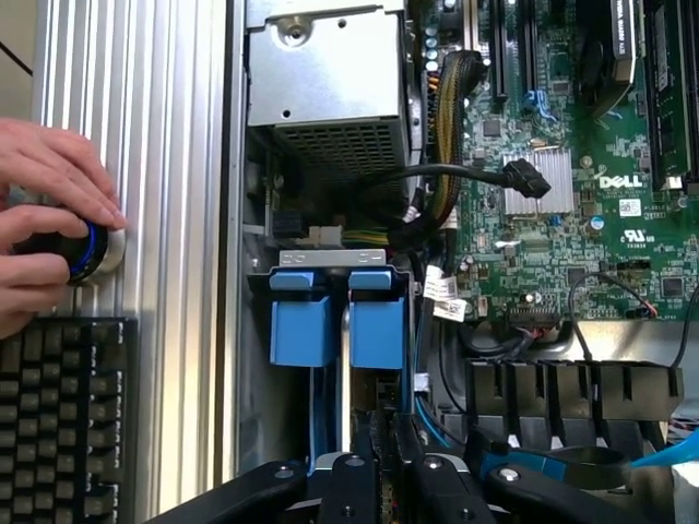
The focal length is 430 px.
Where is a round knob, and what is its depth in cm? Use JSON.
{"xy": [93, 255], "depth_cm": 34.5}
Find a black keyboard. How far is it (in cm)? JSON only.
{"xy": [63, 366], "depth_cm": 33.0}
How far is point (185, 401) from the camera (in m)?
0.350
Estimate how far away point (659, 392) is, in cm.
20.8
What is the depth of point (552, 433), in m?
0.213
